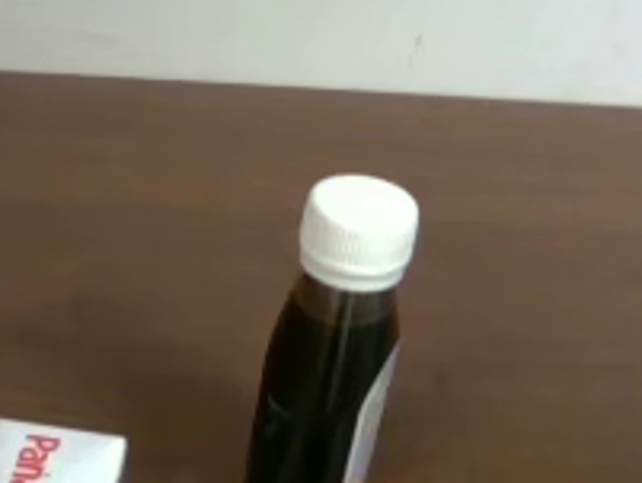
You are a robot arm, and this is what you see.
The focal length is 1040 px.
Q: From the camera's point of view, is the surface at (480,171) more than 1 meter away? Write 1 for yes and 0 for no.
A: 0
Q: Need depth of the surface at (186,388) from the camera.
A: 39.2 centimeters.
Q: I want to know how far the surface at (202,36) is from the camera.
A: 62.2 centimeters.
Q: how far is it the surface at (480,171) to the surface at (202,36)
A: 17.9 centimeters.
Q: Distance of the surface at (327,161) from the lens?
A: 56.9 centimeters.
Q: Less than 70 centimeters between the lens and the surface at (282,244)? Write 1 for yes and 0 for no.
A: 1
